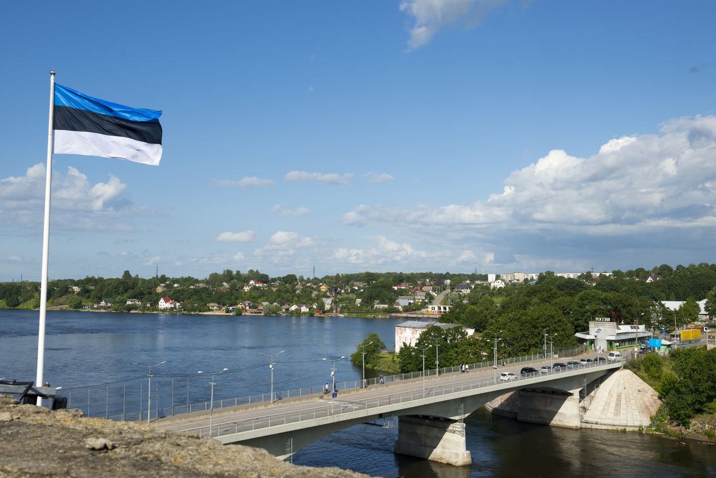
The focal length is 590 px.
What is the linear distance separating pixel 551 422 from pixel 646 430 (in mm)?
10541

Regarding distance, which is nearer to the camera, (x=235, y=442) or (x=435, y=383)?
(x=235, y=442)

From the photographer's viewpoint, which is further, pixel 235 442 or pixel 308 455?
pixel 308 455

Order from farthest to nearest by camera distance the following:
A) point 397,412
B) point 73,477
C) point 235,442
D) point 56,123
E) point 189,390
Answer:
point 189,390 → point 397,412 → point 235,442 → point 56,123 → point 73,477

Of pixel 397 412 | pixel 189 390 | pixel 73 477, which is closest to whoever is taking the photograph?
pixel 73 477

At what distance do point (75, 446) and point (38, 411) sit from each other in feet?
11.0

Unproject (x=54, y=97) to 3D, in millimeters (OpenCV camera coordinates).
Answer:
(-10340, -4807, 20493)

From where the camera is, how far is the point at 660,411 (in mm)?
69905

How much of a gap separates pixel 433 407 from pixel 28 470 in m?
44.8

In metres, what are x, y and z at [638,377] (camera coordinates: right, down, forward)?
(36.92, 18.21, 77.11)

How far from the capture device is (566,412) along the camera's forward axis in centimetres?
7149

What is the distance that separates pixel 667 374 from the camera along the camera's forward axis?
2994 inches

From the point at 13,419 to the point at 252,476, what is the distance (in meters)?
6.37

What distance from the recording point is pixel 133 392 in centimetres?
7326

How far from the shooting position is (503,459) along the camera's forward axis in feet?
183

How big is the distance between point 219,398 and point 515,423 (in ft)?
119

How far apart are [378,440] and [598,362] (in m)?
35.1

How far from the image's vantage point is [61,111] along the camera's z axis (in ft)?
67.5

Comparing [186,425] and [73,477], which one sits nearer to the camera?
[73,477]

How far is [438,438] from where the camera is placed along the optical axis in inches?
2158

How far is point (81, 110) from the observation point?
68.1ft

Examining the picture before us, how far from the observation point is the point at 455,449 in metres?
53.4

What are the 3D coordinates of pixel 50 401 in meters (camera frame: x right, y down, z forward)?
(-10.71, 5.67, 20.80)
